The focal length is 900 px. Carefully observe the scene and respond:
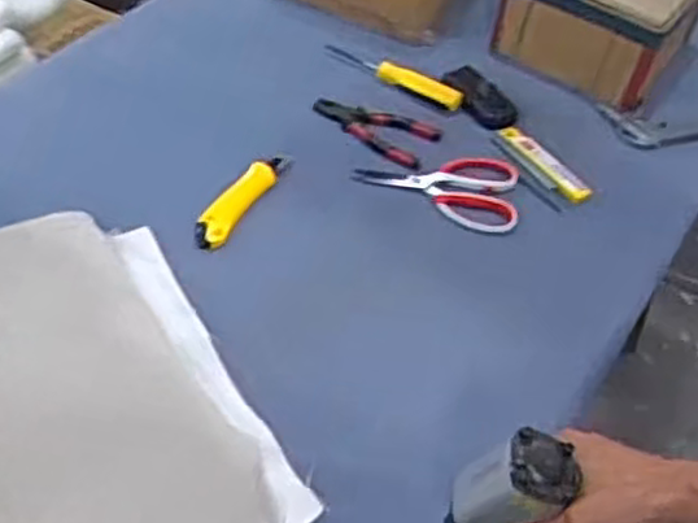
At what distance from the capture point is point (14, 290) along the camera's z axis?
80.9cm

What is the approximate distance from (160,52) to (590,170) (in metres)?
0.580

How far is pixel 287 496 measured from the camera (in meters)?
0.735

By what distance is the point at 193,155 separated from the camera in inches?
46.11

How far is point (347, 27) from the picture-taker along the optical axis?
1.201 m

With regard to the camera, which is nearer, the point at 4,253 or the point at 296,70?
the point at 4,253

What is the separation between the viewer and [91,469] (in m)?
0.706

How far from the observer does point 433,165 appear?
1.047 m

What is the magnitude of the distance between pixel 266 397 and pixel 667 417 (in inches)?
48.42

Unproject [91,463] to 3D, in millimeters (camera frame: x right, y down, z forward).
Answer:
(-203, 159, 709)

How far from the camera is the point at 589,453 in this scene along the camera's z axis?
0.610 m

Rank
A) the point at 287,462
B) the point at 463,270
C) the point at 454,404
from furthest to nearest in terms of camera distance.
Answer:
the point at 463,270
the point at 454,404
the point at 287,462

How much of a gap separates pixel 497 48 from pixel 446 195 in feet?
0.882

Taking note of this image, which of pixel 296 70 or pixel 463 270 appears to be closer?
pixel 463 270

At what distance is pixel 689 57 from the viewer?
126.8 centimetres

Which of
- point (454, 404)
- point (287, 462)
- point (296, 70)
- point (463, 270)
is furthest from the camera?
point (296, 70)

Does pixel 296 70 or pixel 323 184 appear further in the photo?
pixel 296 70

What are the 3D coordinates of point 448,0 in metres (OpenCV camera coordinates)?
(0.128, -0.336, 1.152)

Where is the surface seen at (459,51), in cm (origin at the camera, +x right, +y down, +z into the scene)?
(14.3, -27.2, 116.3)

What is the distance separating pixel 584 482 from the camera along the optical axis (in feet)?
1.947

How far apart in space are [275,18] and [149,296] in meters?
0.525

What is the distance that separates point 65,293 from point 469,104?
21.78 inches

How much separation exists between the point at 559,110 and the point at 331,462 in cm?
56.7
